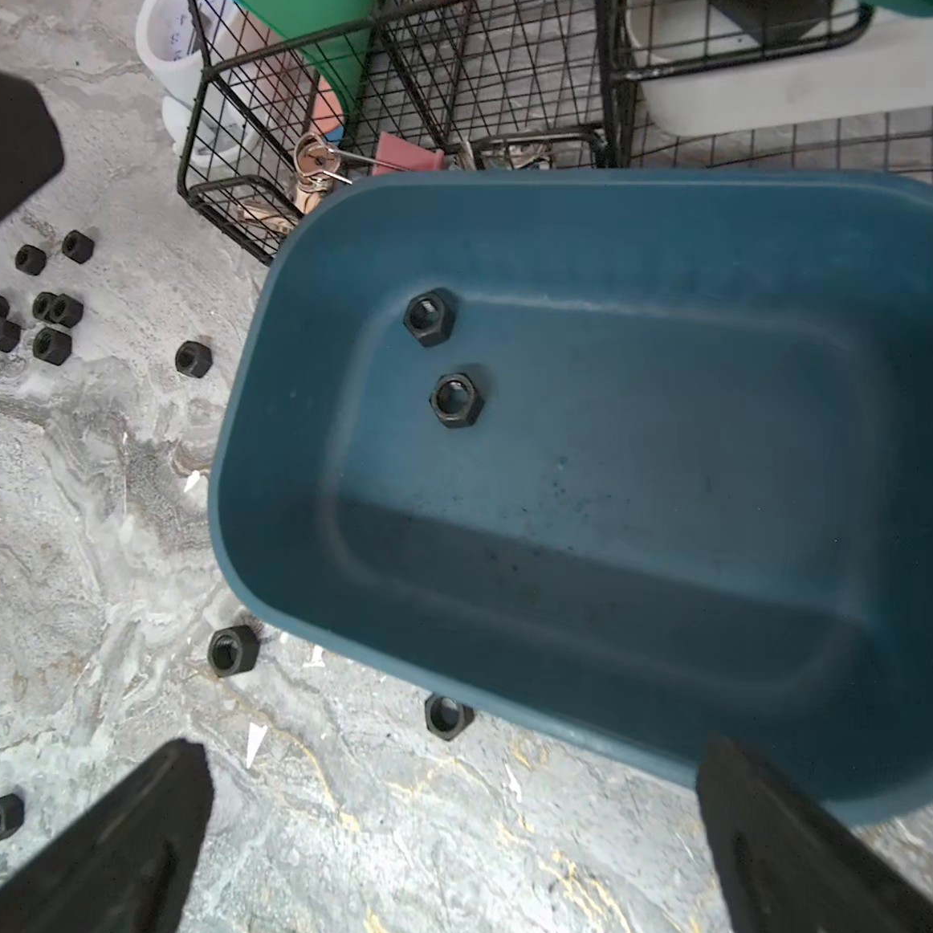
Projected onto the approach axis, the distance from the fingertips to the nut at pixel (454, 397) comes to 17 cm.
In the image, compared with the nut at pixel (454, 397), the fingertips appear lower.
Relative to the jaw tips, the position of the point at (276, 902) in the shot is lower.
